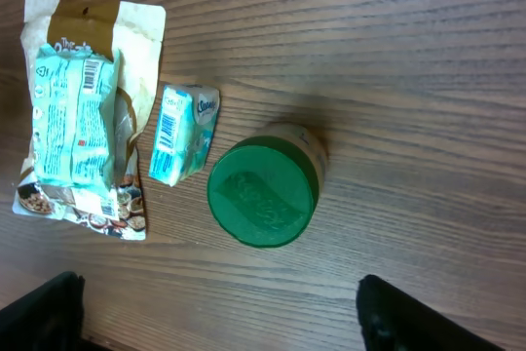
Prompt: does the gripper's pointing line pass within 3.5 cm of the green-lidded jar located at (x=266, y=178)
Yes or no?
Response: yes

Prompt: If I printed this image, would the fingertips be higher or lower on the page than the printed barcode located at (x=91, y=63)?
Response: lower

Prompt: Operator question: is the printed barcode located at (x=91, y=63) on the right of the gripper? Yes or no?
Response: no

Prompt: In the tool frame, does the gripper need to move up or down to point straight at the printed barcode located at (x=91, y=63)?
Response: up

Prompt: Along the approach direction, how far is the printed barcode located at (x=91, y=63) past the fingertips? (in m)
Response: ~0.206 m

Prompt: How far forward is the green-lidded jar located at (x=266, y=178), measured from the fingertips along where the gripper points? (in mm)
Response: ~91 mm

